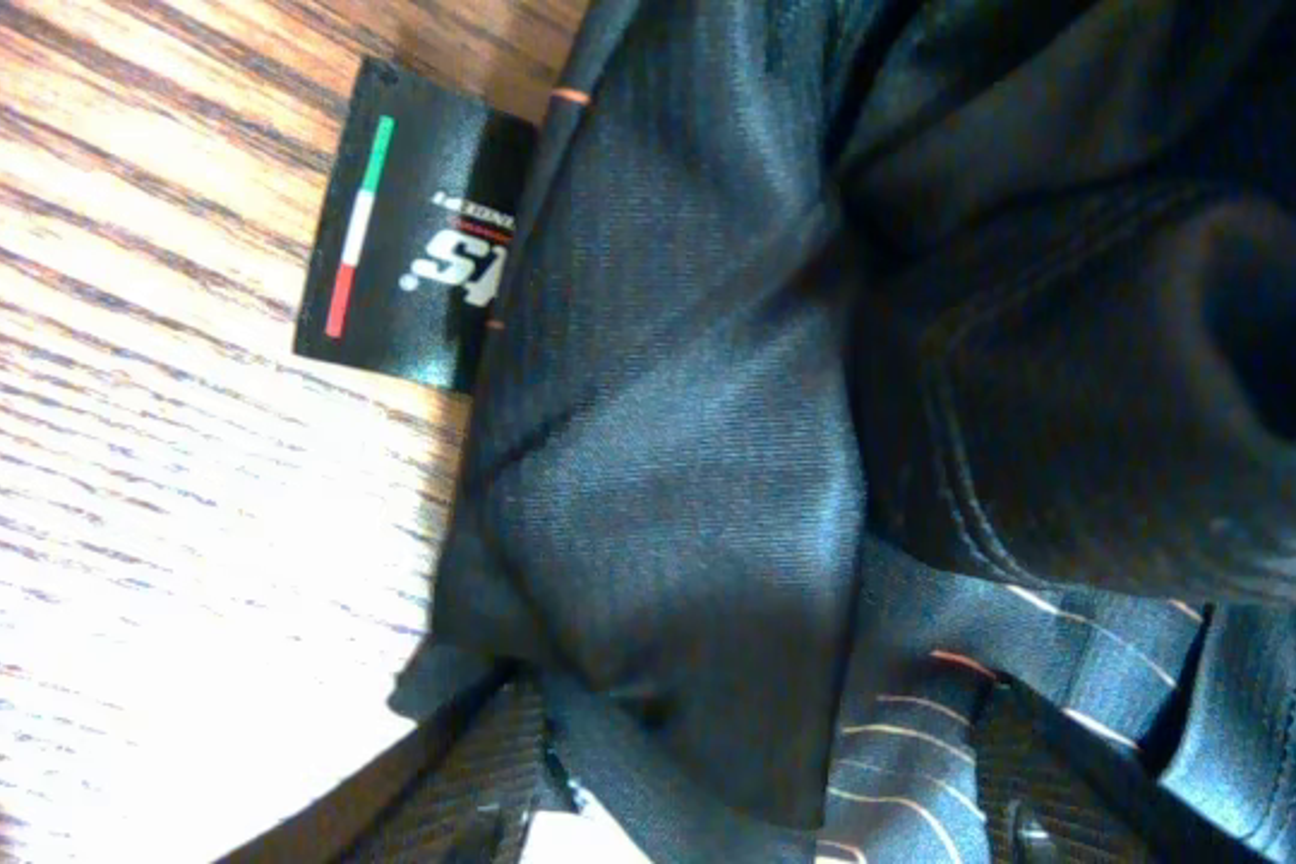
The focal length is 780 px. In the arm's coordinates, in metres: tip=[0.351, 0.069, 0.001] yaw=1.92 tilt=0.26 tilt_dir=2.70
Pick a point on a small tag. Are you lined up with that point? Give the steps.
Small tag: pixel (414, 236)
Spot straight below the gripper: (758, 710)
Gap right in the image ≈ -0.036 m
Gap up in the image ≈ 0.056 m
Image right, in the arm's axes = (cos(yaw), sin(yaw)) = (cos(1.92), sin(1.92)) = (-0.342, 0.940)
Image up, in the arm's axes = (-sin(yaw), cos(yaw)) = (-0.940, -0.342)
Move = gap right * image right + gap up * image up = -0.036 * (-0.342, 0.940) + 0.056 * (-0.940, -0.342) = (-0.040, -0.053) m
Goal = tip + move = (0.351, 0.069) + (-0.040, -0.053) = (0.311, 0.016) m
Distance to move = sqrt((-0.040)^2 + (-0.053)^2) = 0.066 m
Lined up (within 0.02 m)? 0.066 >= 0.02, so no
